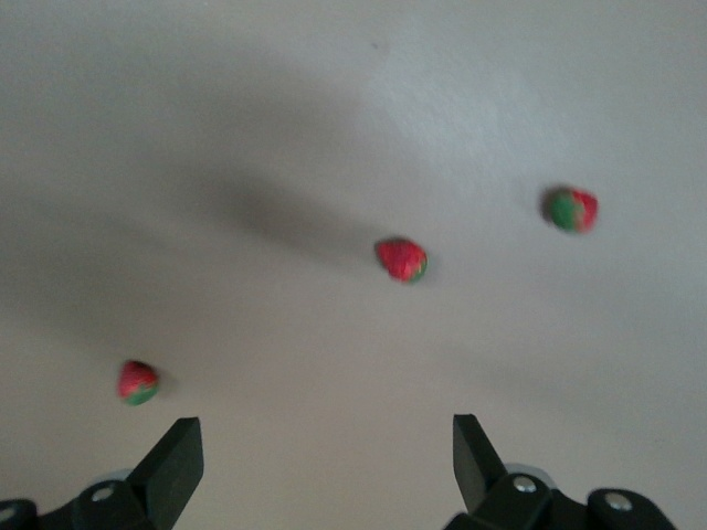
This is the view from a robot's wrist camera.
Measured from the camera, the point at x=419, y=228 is 32.6 cm away.
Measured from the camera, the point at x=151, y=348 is 36.9 cm away.
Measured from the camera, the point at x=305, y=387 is 37.9 cm away.
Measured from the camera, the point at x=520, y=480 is 10.4 cm away.
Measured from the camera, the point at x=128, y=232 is 33.3 cm away.
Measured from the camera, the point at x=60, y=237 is 33.5 cm away.
